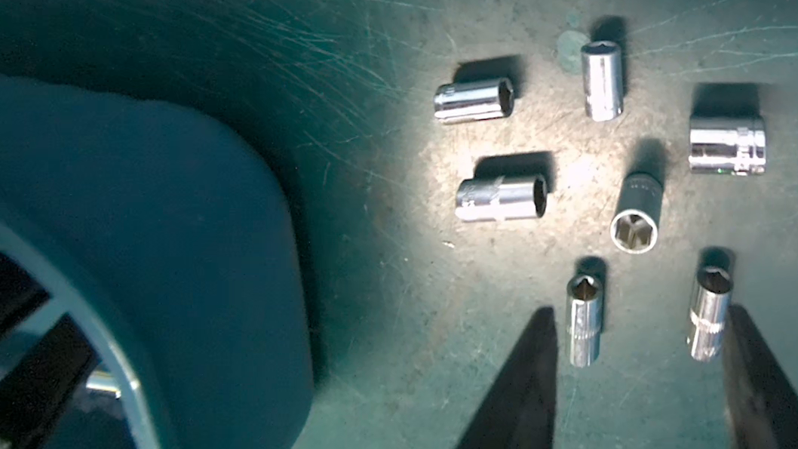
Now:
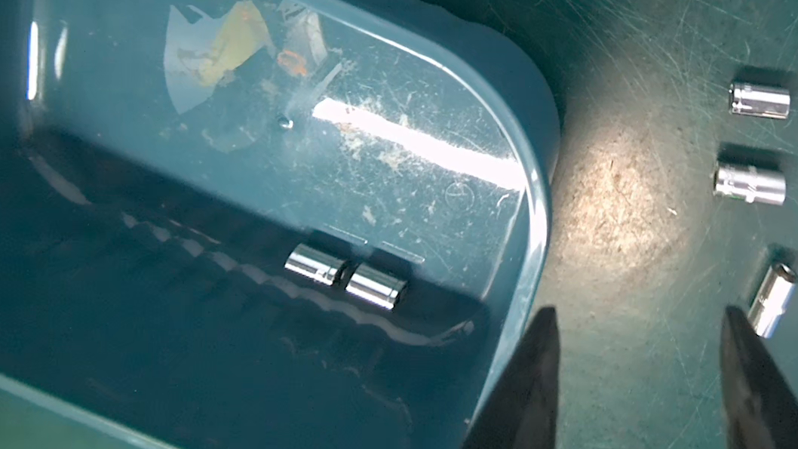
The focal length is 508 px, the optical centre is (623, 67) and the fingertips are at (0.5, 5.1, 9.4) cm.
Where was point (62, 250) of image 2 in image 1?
out of view
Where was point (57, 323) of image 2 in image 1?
out of view
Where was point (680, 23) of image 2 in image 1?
[368, 32]
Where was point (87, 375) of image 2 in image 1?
out of view
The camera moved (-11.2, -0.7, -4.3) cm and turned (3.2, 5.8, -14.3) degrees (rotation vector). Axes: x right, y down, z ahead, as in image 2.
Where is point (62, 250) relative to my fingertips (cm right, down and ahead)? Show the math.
In image 1: out of view, so can't triangulate
Depth: about 20.6 cm
Right of the camera: about -22.9 cm
Down from the camera: about 7.0 cm
From the fingertips = (right, down, depth) - fingertips = (-22.9, 7.0, 20.6) - (0.5, 5.1, 9.4) = (-23.4, 1.9, 11.2) cm
Between the fingers? no
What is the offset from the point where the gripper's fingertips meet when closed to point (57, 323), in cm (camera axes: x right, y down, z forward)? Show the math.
In image 1: out of view, so can't triangulate
Depth: about 18.5 cm
Right of the camera: about -20.7 cm
Down from the camera: about 8.7 cm
From the fingertips = (right, down, depth) - fingertips = (-20.7, 8.7, 18.5) - (0.5, 5.1, 9.4) = (-21.2, 3.6, 9.1) cm
Between the fingers? no
